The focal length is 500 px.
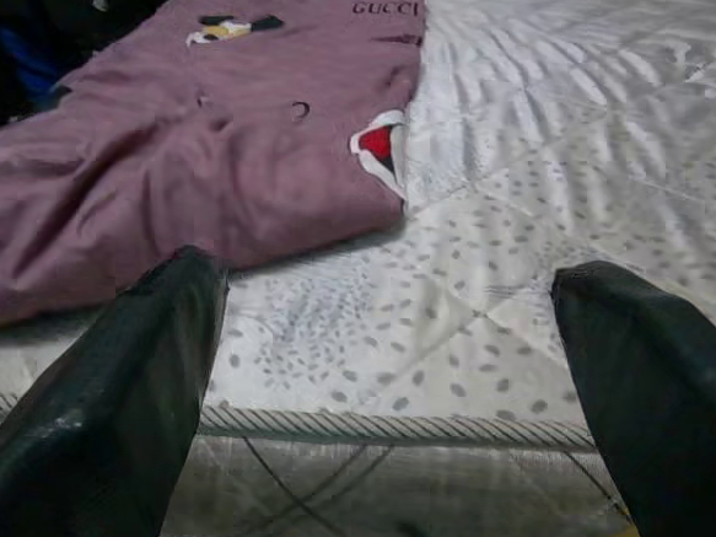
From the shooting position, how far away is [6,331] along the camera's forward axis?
0.271m

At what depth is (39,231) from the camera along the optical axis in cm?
26.0

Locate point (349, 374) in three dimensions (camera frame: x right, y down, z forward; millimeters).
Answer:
(-5, 53, 252)

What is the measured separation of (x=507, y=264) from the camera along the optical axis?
31.3 cm

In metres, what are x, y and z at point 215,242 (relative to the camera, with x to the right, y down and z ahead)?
(-0.084, -0.015, 0.294)

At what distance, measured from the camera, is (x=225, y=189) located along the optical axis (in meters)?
0.293

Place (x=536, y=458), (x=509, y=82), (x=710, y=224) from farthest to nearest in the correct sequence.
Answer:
(x=509, y=82)
(x=710, y=224)
(x=536, y=458)

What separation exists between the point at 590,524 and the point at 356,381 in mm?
119

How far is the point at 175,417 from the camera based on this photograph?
0.075 m

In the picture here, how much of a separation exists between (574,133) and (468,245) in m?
0.201

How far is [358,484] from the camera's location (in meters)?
0.229

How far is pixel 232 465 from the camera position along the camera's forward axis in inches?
9.15

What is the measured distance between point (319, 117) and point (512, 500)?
330mm

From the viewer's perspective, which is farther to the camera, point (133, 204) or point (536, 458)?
point (133, 204)

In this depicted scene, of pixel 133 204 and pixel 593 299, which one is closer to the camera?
pixel 593 299

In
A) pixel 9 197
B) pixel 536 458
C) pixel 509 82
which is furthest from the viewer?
pixel 509 82

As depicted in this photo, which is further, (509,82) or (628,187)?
(509,82)

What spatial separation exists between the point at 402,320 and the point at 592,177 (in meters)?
0.219

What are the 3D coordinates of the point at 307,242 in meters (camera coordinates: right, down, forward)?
(-0.032, -0.016, 0.313)

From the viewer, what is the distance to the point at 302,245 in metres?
0.312

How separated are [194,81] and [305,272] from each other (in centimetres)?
31.3

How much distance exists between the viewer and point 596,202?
0.366 m

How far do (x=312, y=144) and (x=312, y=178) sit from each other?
37 millimetres
